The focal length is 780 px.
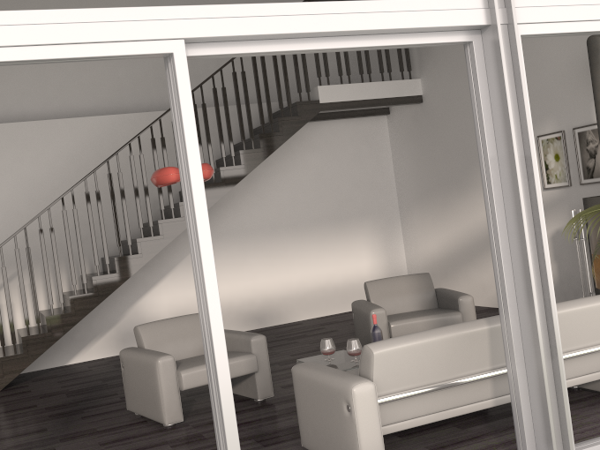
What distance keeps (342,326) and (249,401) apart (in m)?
3.52

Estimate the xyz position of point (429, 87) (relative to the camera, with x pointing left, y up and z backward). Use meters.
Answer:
(-1.68, 1.78, -10.23)

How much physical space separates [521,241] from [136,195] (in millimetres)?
5852

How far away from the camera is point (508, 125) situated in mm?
3809

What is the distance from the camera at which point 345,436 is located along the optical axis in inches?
162

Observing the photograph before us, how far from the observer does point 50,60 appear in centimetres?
305

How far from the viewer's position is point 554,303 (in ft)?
12.8

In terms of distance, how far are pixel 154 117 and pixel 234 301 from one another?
261 cm

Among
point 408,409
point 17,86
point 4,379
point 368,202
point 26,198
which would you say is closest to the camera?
point 408,409

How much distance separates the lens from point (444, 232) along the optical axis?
10.3 m

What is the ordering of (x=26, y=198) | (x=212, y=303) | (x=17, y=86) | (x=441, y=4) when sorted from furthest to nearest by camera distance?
(x=17, y=86), (x=26, y=198), (x=441, y=4), (x=212, y=303)

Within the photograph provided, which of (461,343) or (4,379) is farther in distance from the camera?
(4,379)

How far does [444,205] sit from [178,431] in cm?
569

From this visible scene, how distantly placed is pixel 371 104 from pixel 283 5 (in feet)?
22.3

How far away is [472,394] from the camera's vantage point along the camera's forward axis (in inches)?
174

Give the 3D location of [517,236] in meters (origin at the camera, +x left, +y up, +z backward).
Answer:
(-1.06, -0.05, -3.86)

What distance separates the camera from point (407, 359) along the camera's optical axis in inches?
164

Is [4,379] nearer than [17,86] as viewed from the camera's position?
Yes

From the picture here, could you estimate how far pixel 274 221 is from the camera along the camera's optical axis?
10.6 m

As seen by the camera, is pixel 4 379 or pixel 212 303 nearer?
pixel 212 303

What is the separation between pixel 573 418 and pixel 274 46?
291 cm

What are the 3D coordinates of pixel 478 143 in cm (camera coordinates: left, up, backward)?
(-89, 41, -395)

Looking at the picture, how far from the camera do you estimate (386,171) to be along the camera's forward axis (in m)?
11.3
